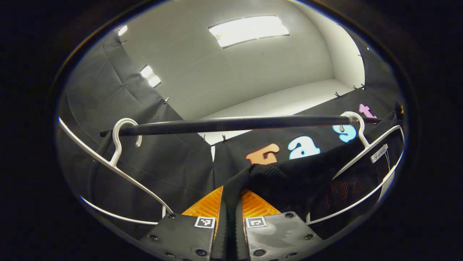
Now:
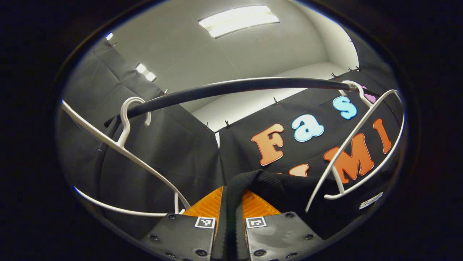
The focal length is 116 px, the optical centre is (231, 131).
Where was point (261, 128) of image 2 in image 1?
[257, 147]
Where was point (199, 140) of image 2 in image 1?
[193, 152]
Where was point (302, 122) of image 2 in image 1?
[299, 144]
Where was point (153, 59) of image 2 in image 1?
[161, 63]
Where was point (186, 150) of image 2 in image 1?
[179, 161]
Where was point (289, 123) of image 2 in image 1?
[286, 144]
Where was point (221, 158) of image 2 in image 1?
[214, 171]
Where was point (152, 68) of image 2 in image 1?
[159, 72]
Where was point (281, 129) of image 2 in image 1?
[277, 149]
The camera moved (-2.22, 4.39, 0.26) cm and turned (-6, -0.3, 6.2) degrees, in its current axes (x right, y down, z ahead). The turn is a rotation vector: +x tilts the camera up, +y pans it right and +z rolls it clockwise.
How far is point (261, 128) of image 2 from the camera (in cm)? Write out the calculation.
In image 1: (257, 147)
Lens distortion: small
Corrected for the turn = (257, 147) rotated by (6, 0.3, -6.2) degrees = (258, 132)
Shift in y = 132 - 128 = 4 px, too small to triangulate
Depth by eye ≈ 91.4 cm
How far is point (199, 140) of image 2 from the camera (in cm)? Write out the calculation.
In image 1: (193, 152)
Lens distortion: small
Corrected for the turn = (193, 152) rotated by (6, 0.3, -6.2) degrees = (196, 144)
Shift in y = 144 - 140 = 4 px, too small to triangulate
Depth by eye ≈ 81.5 cm
